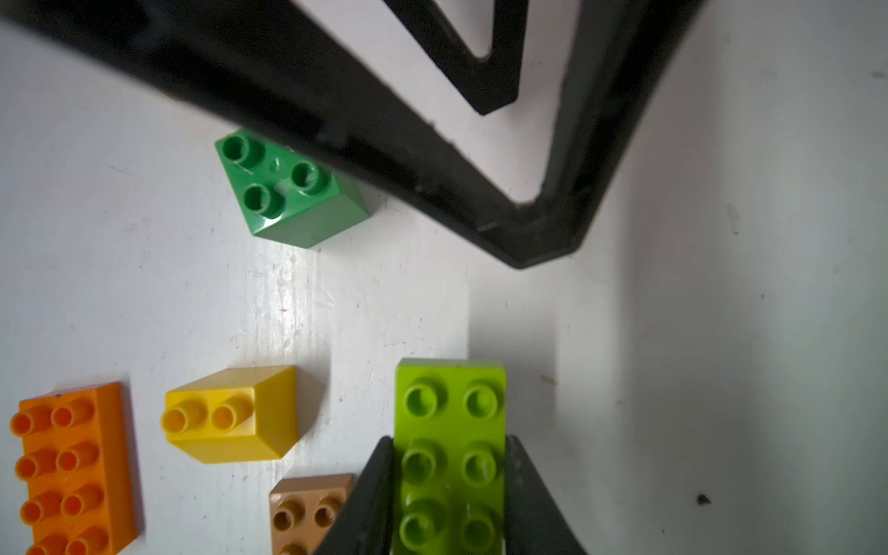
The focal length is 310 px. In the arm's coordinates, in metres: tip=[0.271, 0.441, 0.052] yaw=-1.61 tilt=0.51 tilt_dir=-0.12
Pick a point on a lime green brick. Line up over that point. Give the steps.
Lime green brick: at (449, 408)
Where the gripper would land: (446, 452)
Offset right in the image ≈ -0.001 m
Offset up in the image ≈ 0.017 m
Image right, in the arm's axes = (cos(yaw), sin(yaw)) = (cos(-1.61), sin(-1.61)) = (-0.039, -0.999)
Image up, in the arm's axes = (-sin(yaw), cos(yaw)) = (0.999, -0.039)
Move = offset right × image right + offset up × image up = -0.001 × (-0.039, -0.999) + 0.017 × (0.999, -0.039) = (0.017, 0.000) m
Target = tip + move = (0.271, 0.441) + (0.017, 0.000) = (0.288, 0.441) m
Length of the move = √(0.017² + 0.000²) = 0.017 m
Lined up before moving (within 0.02 m)? 0.017 < 0.02, so yes
